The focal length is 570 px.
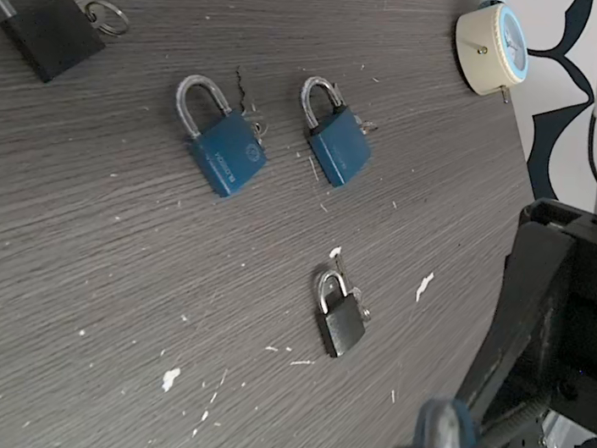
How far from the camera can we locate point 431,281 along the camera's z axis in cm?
48.9

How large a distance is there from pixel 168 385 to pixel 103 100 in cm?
13.6

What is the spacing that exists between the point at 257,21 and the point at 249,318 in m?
0.176

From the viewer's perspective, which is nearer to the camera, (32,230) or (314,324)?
(32,230)

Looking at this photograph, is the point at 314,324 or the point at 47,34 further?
the point at 314,324

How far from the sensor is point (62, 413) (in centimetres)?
28.2

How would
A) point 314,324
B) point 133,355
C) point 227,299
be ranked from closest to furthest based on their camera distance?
point 133,355 < point 227,299 < point 314,324

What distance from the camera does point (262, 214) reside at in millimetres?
367

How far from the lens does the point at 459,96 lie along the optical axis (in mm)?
566

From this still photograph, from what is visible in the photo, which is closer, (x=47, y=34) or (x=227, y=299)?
(x=47, y=34)

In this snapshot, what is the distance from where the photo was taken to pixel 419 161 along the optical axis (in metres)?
0.500

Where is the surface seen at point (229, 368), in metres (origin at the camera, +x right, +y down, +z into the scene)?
(-0.033, 0.072, 0.340)

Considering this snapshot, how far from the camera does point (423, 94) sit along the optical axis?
514 millimetres

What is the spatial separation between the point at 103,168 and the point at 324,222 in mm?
153

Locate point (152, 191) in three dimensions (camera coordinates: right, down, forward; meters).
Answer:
(-0.070, -0.018, 0.319)

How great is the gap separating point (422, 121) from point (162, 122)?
0.263 m

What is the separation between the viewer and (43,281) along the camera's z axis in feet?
0.920

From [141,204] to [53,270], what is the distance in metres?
0.049

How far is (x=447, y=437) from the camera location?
0.090 metres

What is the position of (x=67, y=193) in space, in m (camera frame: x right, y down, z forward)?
(-0.099, -0.015, 0.290)

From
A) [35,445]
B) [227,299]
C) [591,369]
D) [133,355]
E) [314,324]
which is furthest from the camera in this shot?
[314,324]

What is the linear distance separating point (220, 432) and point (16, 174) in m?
0.157

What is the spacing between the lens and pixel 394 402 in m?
0.437
